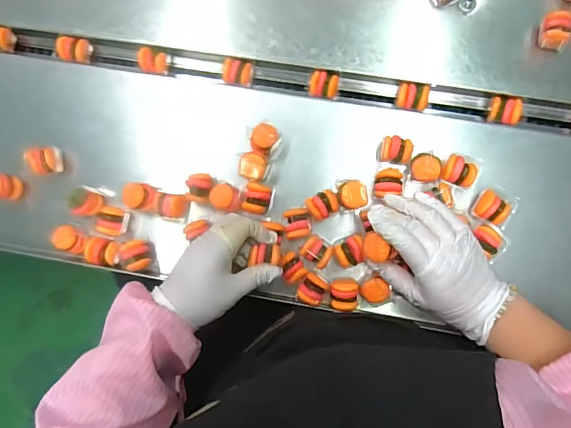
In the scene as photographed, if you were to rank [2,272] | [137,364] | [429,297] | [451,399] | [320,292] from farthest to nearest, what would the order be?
[2,272] → [320,292] → [429,297] → [137,364] → [451,399]

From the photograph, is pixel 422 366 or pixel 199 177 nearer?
pixel 422 366

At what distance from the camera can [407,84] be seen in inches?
18.87

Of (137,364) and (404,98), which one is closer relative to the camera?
(137,364)

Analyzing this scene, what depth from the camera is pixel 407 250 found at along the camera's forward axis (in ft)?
1.264

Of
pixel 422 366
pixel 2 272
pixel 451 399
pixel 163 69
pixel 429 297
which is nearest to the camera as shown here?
pixel 451 399

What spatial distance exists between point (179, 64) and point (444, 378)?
17.79 inches

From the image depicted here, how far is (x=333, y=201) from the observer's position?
0.459 meters

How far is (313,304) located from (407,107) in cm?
24.2

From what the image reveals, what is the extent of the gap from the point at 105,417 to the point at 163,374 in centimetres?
6.2

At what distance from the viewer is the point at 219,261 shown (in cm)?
39.6

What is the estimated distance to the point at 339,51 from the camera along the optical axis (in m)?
0.490

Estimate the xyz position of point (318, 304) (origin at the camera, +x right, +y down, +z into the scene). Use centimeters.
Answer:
(3.5, 9.6, 45.5)

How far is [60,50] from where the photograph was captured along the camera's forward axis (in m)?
0.504

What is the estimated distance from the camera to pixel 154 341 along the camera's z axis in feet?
1.180

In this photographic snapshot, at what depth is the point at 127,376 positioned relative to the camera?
356mm

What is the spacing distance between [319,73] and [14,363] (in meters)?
1.297

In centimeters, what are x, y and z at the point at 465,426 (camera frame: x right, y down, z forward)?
(9.3, 11.0, 22.1)

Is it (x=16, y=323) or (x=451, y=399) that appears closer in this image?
(x=451, y=399)

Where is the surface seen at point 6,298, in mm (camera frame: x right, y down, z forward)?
(-846, 257, 1302)

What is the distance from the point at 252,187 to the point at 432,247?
0.197 m

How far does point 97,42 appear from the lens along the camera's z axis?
20.70 inches

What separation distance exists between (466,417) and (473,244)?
0.216m
